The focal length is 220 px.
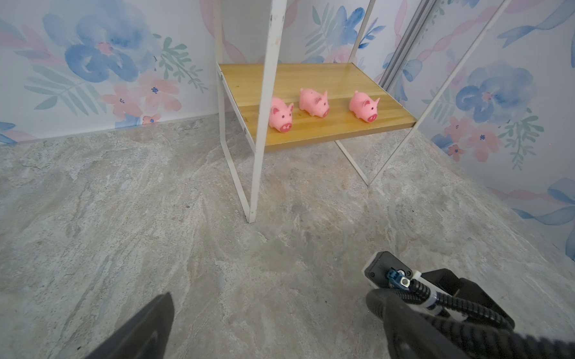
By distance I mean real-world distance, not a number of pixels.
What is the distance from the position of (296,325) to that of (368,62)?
0.735 m

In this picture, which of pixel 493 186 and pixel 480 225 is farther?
pixel 493 186

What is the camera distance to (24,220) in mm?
297

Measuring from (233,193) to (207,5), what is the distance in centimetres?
33.7

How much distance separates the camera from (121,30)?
36.4 centimetres

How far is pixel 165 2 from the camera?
1.213 ft

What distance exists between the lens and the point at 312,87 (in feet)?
1.224

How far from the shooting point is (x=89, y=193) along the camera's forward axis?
0.343 meters

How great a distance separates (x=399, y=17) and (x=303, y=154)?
0.507m

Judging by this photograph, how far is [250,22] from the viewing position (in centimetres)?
46.5

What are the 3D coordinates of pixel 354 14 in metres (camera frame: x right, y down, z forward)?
(0.173, -0.403, 0.577)

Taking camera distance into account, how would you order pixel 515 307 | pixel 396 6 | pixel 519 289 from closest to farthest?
pixel 515 307 < pixel 519 289 < pixel 396 6

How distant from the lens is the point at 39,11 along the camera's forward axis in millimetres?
303

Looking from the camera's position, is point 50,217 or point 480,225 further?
point 480,225

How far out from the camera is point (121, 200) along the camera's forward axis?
34.7 cm

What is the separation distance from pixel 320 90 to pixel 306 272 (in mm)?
282

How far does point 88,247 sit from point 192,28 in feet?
1.312

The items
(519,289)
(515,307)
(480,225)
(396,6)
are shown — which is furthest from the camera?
(396,6)

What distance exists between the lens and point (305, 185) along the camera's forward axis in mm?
456

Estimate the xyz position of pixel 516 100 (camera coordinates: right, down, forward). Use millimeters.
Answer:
(555, -178, 557)

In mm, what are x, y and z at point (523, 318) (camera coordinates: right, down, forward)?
(392, 216, 380)

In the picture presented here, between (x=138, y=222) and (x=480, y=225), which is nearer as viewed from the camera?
(x=138, y=222)

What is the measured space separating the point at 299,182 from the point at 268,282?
201 mm
